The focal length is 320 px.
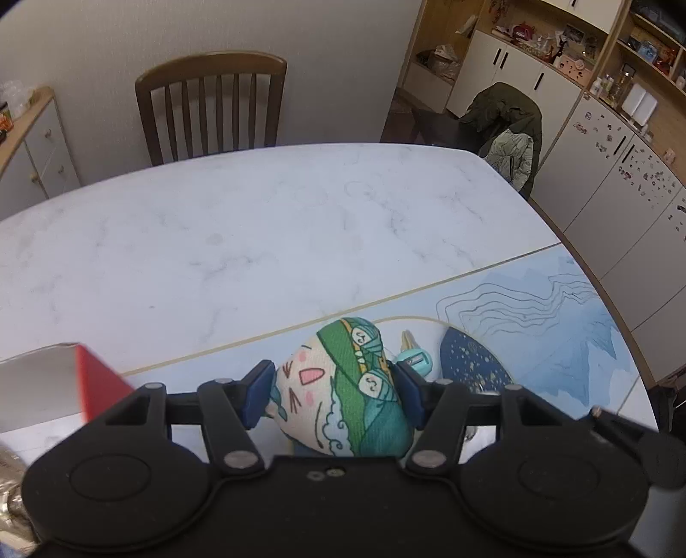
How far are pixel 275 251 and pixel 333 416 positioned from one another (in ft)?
0.80

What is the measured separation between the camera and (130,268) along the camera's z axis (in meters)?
0.29

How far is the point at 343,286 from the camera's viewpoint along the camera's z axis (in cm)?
32.8

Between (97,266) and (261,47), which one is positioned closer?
(97,266)

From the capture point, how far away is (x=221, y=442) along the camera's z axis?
0.211 feet

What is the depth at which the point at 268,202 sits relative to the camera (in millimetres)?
379

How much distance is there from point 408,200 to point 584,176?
175.8 cm

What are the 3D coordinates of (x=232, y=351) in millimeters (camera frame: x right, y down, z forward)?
(-92, 52, 268)

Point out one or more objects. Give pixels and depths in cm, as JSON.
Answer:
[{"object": "stuffed charm", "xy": [338, 395], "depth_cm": 12.5}, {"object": "desk", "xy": [257, 241], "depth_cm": 34.2}]

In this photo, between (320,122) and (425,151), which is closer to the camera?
(425,151)

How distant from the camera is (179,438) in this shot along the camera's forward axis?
21.6 cm

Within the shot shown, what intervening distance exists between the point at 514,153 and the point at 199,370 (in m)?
1.39

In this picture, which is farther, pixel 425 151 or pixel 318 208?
pixel 425 151

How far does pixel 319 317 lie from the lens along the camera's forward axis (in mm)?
303

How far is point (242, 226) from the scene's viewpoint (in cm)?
34.9

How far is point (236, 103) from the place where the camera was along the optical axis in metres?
0.82

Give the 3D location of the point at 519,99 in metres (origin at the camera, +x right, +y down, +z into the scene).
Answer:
(0.829, -0.875, 1.080)

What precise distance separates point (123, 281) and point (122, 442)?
291 mm
